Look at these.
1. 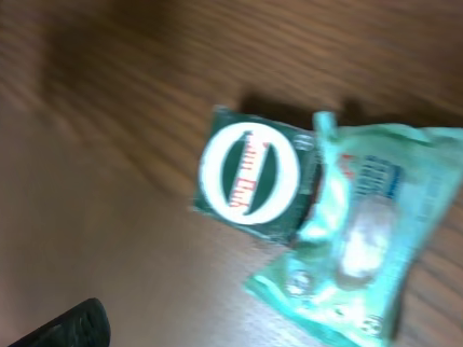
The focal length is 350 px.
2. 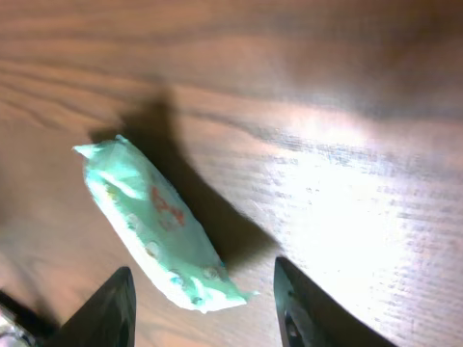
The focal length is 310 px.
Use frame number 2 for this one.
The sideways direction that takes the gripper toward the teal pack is left.
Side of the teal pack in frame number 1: right.
